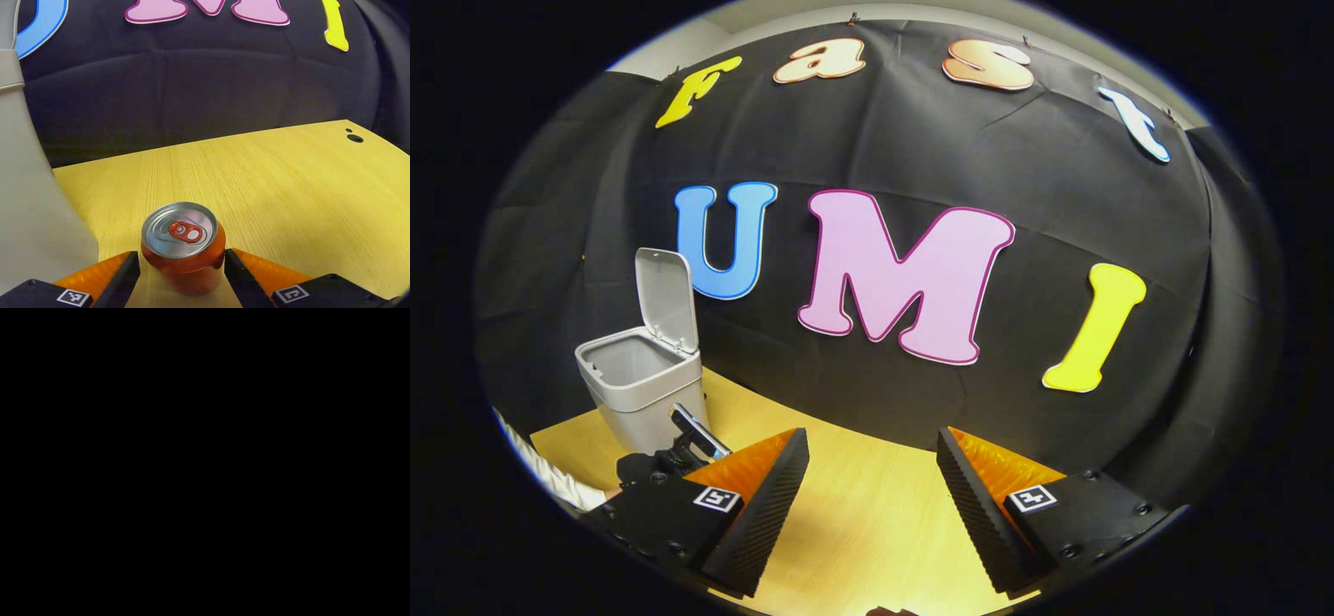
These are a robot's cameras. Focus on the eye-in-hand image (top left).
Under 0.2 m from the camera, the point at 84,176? no
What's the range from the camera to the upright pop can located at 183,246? 0.103 m
